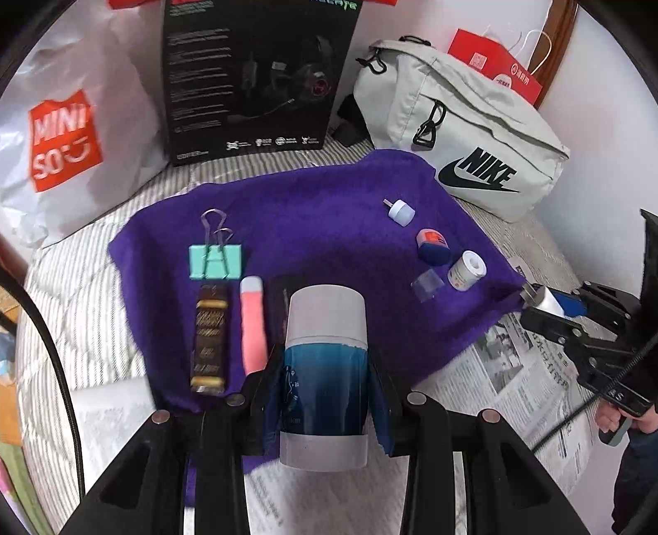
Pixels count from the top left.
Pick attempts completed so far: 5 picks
Prompt: Work out how far the teal binder clip at [215, 261] is from the camera's viewpoint. (in inches)
Response: about 7.2 in

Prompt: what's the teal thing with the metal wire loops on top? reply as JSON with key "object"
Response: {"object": "binder clip"}

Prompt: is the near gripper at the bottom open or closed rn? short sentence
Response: It is closed around a blue and white container, with the jaws not fully shut.

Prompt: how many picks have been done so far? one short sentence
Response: 5 picks have been completed so far.

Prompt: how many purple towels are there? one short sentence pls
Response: There is one purple towel.

